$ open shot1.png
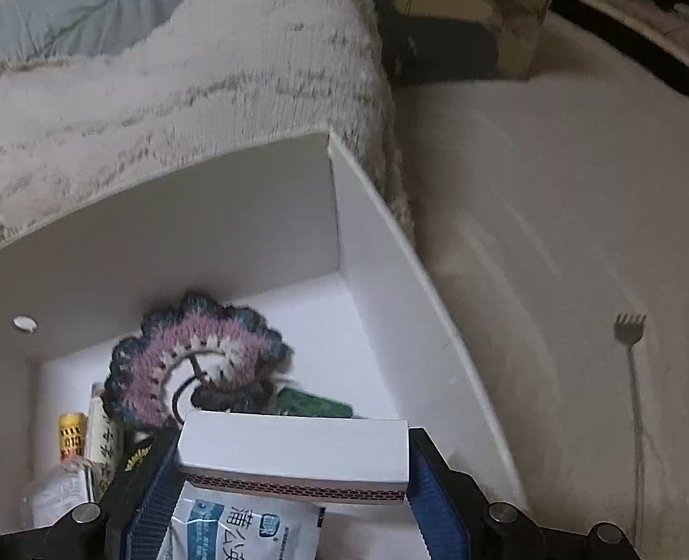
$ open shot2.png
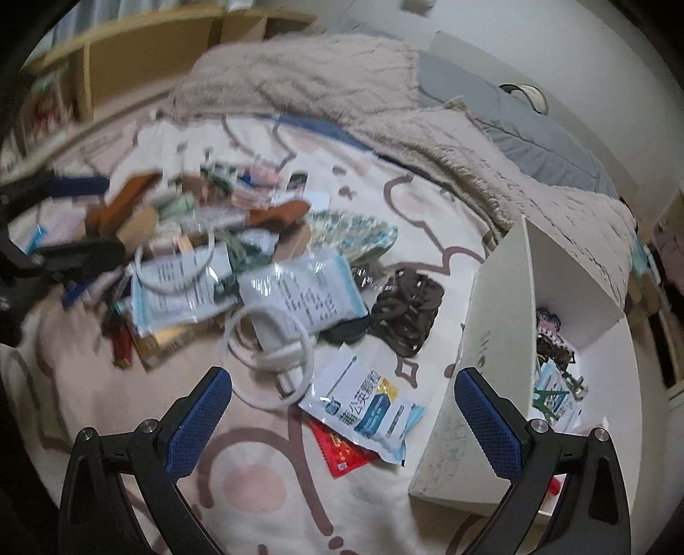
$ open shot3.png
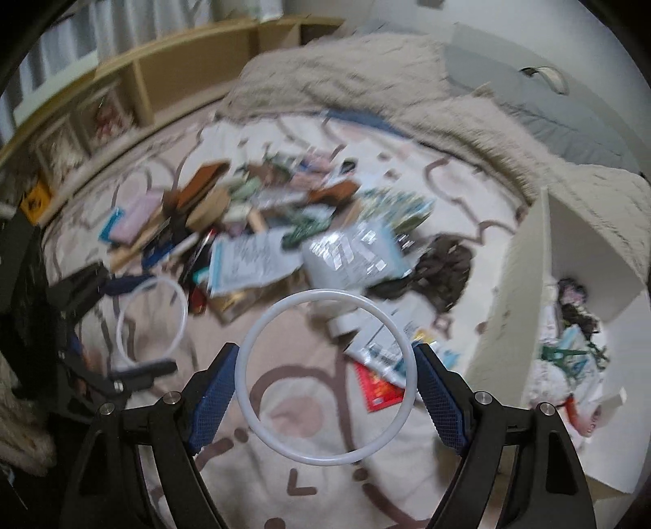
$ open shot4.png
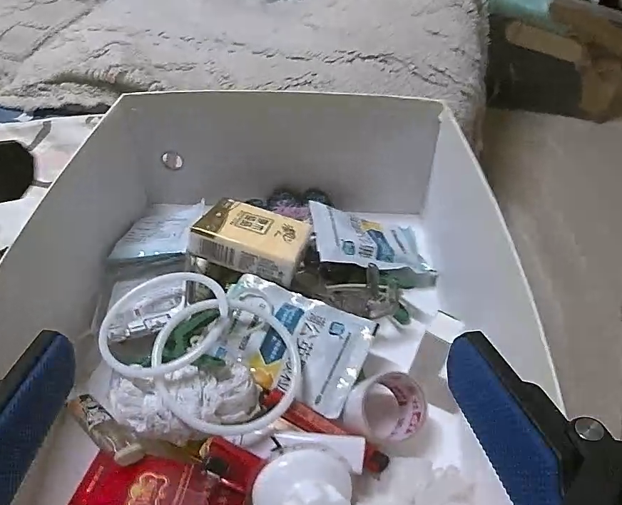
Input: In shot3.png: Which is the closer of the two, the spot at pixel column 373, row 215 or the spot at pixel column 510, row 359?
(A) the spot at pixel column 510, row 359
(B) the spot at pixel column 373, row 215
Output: A
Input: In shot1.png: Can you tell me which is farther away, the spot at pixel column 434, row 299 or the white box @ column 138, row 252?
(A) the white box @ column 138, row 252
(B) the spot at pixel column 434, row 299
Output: A
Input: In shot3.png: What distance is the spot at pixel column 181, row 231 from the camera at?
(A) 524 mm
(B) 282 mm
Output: B
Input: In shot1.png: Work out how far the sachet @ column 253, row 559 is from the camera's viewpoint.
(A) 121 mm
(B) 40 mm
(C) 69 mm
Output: A
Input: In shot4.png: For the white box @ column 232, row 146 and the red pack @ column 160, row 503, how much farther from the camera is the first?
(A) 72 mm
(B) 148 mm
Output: B
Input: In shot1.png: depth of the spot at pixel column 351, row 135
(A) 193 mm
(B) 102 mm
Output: A
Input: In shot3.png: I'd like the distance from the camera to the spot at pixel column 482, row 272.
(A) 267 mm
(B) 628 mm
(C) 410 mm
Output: A
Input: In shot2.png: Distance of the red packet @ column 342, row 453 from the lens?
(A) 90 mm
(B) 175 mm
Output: B
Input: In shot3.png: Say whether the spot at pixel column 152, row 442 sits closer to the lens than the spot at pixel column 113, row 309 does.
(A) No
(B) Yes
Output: B
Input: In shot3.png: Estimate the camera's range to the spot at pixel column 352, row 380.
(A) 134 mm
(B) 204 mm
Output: B
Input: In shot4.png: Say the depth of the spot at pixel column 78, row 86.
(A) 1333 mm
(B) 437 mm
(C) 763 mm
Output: B
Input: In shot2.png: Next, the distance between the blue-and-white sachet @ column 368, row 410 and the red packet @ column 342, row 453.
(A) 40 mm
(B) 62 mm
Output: A
